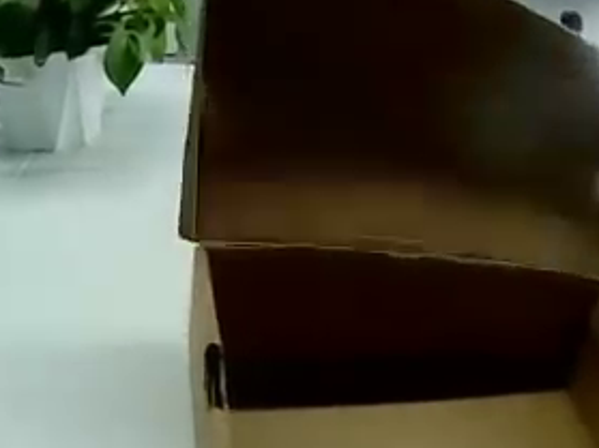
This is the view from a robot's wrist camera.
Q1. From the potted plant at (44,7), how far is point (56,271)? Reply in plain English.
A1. The straight-line distance between the potted plant at (44,7) and point (56,271) is 26.9 centimetres.

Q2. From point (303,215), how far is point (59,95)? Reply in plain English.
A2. The straight-line distance between point (303,215) and point (59,95) is 39.0 centimetres.

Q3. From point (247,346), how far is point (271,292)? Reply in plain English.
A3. The straight-line distance between point (247,346) and point (271,292) is 3.5 centimetres.

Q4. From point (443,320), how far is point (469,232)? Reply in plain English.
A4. The straight-line distance between point (443,320) and point (469,232) is 5.5 centimetres.

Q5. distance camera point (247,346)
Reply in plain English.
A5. From the lens, point (247,346) is about 23.5 centimetres away.

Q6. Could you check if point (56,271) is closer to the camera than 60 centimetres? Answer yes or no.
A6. Yes

